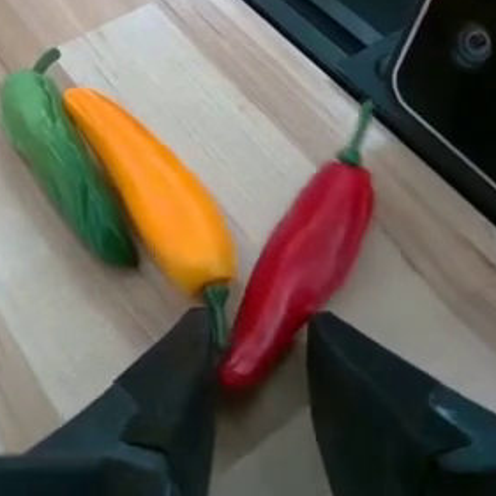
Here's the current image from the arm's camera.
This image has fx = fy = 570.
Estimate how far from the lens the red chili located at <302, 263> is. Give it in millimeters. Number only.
110

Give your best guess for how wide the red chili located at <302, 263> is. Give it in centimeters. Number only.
2

